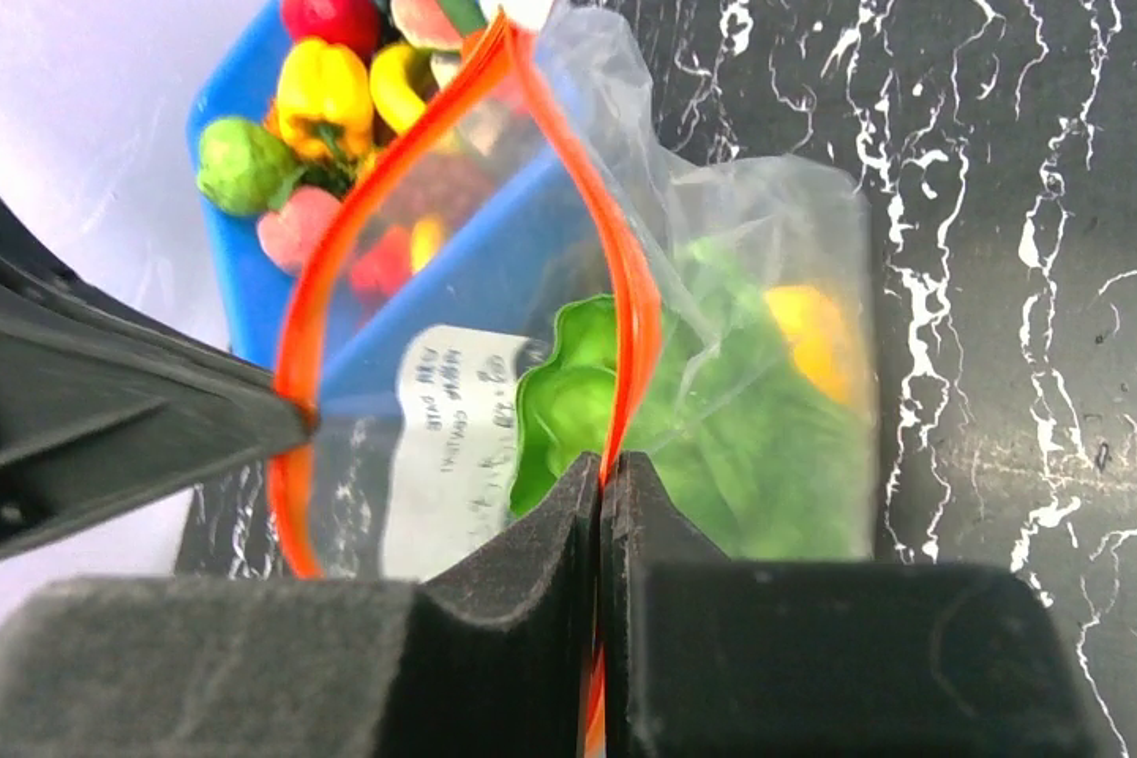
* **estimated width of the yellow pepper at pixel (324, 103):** 6.9 centimeters.
